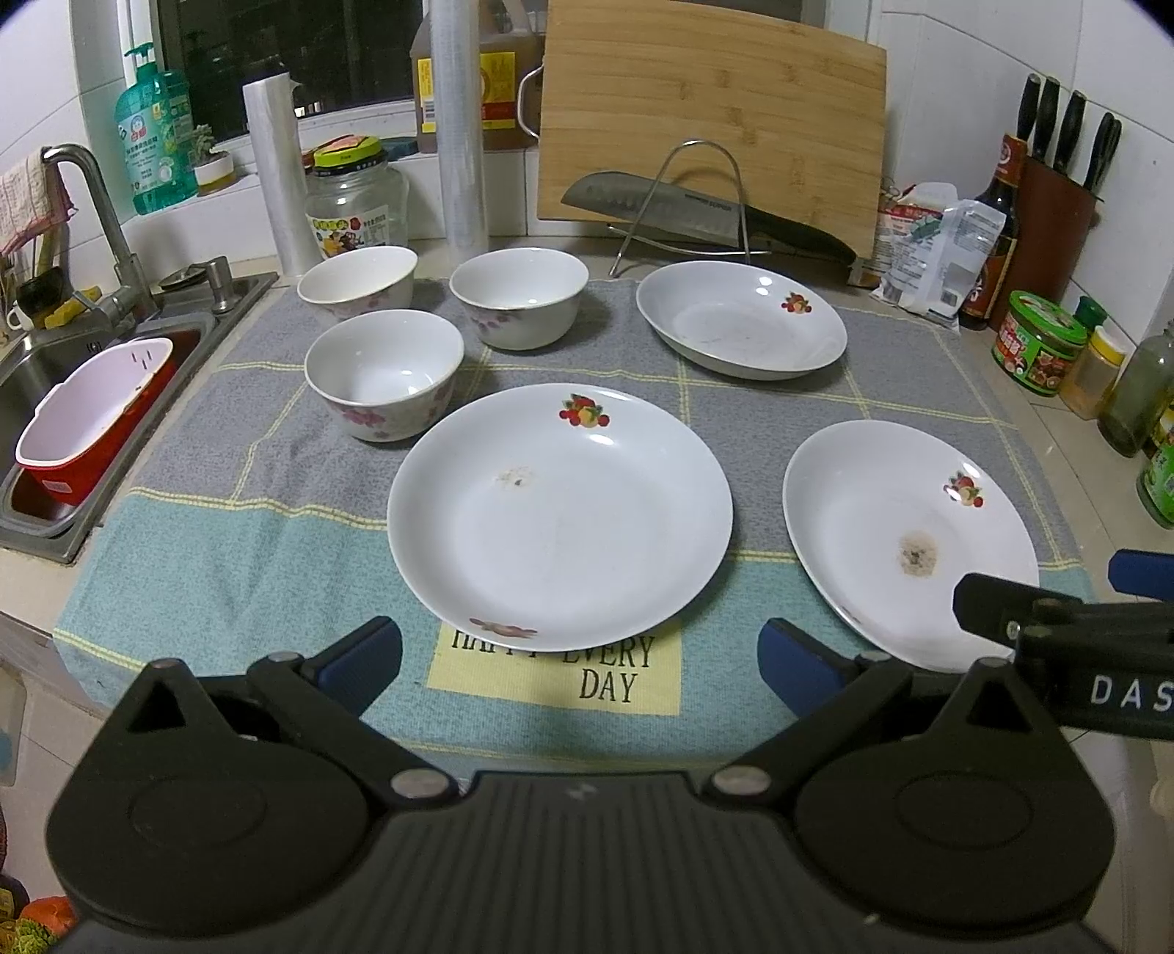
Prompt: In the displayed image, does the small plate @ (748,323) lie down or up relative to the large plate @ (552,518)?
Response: up

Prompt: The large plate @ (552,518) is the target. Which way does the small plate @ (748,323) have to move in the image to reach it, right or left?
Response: left

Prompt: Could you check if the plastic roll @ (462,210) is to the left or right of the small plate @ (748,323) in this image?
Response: left

